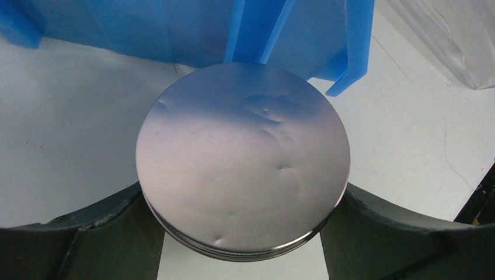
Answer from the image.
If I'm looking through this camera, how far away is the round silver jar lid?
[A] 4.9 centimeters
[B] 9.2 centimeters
[B]
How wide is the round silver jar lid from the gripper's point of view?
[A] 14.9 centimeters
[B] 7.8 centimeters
[B]
